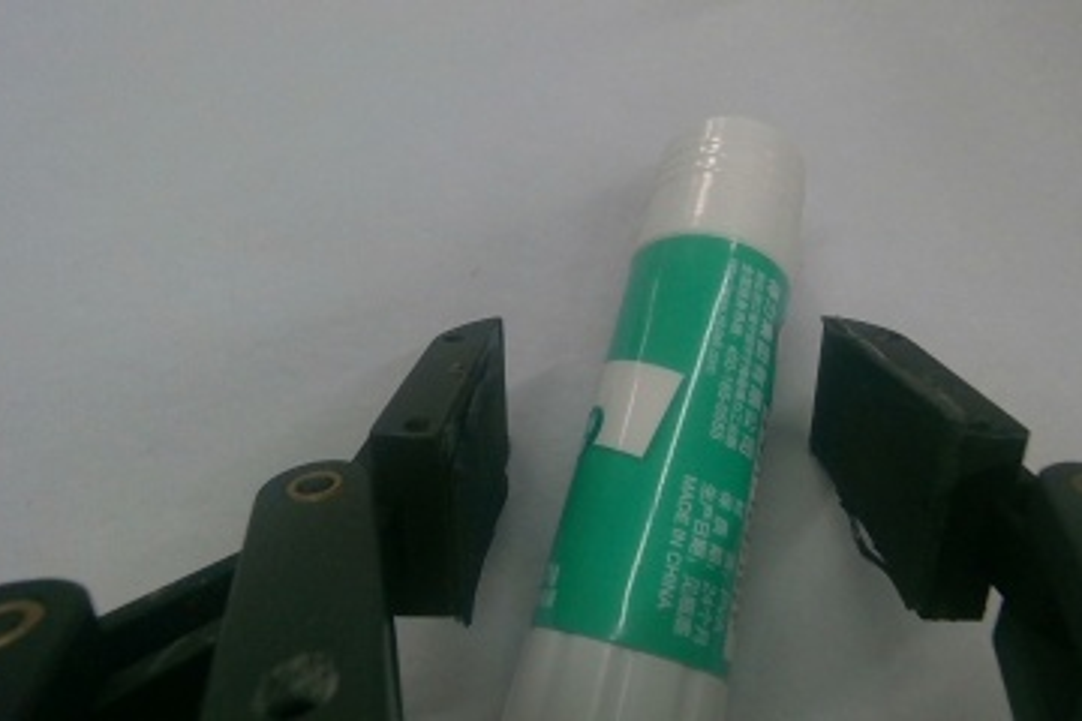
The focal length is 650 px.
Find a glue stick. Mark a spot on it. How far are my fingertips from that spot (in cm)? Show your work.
Where the fingertips would meet: pixel (653, 372), depth ≈ 11.2 cm
Glue stick: pixel (629, 644), depth ≈ 7.2 cm
Ahead = object depth - fingertip depth = 7.2 - 11.2 = -4.0 cm
Right of the fingertips ≈ -0.6 cm
Down from the fingertips ≈ 2.9 cm
Total distance = √(ahead² + right² + down²) = √((-4.0)² + (-0.6)² + 2.9²) = 5.0 cm
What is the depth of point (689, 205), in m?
0.101
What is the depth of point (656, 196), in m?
0.108
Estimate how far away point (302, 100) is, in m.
0.146
